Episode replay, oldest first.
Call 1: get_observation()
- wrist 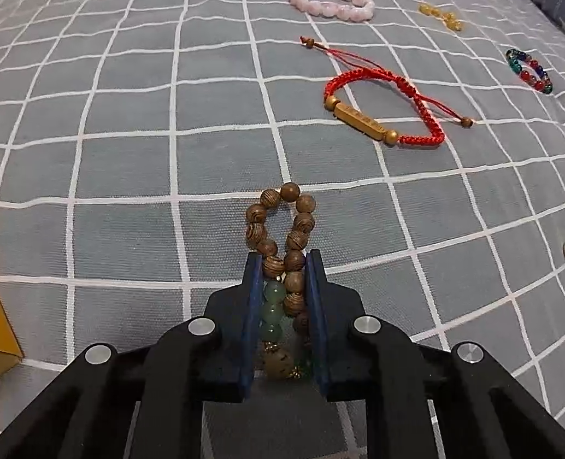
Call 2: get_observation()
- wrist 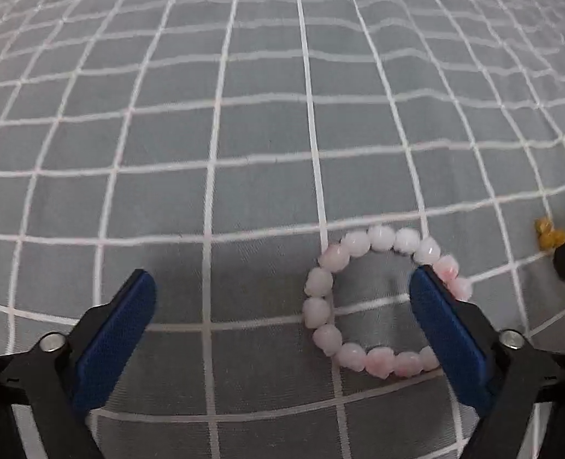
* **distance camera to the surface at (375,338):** 5.1in
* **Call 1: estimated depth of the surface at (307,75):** 7.1in
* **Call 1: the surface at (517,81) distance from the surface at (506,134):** 3.7in
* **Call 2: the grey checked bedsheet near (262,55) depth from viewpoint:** 7.2in
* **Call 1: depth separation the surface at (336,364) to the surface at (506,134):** 4.6in
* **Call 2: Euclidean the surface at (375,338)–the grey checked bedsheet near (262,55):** 6.5in
